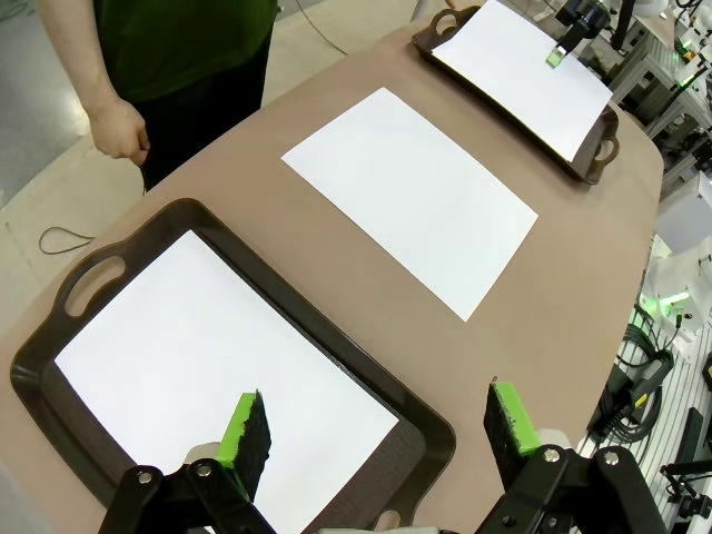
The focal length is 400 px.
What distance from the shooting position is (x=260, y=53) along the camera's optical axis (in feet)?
2.10

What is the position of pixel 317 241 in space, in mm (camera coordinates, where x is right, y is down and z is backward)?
(-41, -34, -445)

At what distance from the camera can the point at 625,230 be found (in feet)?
1.92

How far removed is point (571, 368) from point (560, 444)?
42.7cm

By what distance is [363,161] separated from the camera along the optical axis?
0.50 metres

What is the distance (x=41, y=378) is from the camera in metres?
0.32

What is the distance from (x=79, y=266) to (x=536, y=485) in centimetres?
42.2

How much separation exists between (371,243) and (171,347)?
0.24m

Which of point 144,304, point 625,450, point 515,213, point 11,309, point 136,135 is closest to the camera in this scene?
point 625,450

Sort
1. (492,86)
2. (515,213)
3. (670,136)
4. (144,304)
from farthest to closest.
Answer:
(670,136)
(492,86)
(515,213)
(144,304)

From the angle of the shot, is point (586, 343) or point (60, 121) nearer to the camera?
point (586, 343)

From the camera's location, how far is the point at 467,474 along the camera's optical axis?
387mm

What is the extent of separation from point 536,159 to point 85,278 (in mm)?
648

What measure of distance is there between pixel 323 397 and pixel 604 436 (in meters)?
0.54

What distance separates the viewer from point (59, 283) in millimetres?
356

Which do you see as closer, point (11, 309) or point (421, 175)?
point (421, 175)

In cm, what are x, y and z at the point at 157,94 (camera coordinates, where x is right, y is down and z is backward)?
(-29.2, -26.3, -50.5)

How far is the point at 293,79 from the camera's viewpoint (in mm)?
1667

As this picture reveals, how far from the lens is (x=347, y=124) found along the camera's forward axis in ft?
1.70

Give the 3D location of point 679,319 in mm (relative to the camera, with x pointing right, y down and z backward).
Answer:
(714, 104, -678)

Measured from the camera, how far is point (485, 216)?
1.687ft

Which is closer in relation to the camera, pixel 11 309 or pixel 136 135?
pixel 136 135

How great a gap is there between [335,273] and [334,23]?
1972 millimetres
